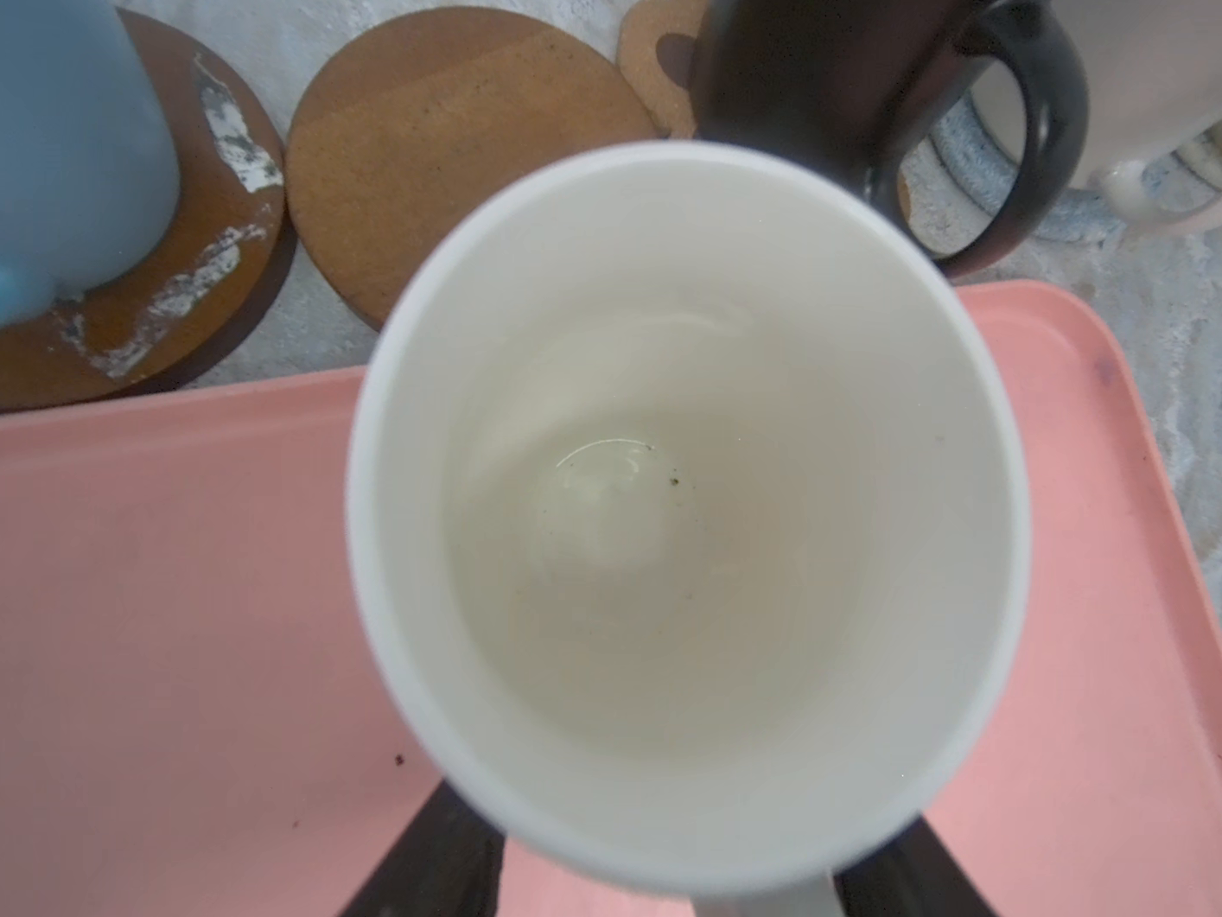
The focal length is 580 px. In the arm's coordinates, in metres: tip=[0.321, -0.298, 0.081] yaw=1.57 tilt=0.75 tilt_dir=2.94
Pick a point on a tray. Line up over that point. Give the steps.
Tray: at (108, 613)
Where the gripper would land: (651, 763)
Offset right in the image ≈ -0.119 m
Offset up in the image ≈ 0.022 m
Image right, in the arm's axes = (cos(yaw), sin(yaw)) = (cos(1.57), sin(1.57)) = (0.001, 1.000)
Image up, in the arm's axes = (-sin(yaw), cos(yaw)) = (-1.000, 0.001)
Move = offset right · image right + offset up · image up = -0.119 · (0.001, 1.000) + 0.022 · (-1.000, 0.001) = (-0.022, -0.119) m
Target = tip + move = (0.321, -0.298) + (-0.022, -0.119) = (0.299, -0.417) m
Distance to move = √((-0.022)² + (-0.119)²) = 0.121 m
Lined up to begin with (within 0.02 m)? 0.121 ≥ 0.02, so no
